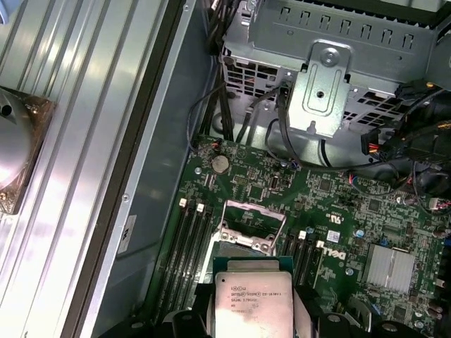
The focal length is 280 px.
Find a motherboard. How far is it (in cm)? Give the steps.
Pixel: (370, 250)
Edges: (167, 227), (440, 257)
Size in pixels = sqrt((440 - 167)^2 + (257 - 227)^2) = 275 px
Physical size ≈ 30.8 cm
Depth = focal length * physical size / size in pixels = 280 * 30.8 / 275 = 31.4 cm
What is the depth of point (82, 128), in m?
0.37
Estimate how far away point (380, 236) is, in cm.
31.2
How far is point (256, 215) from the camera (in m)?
0.32
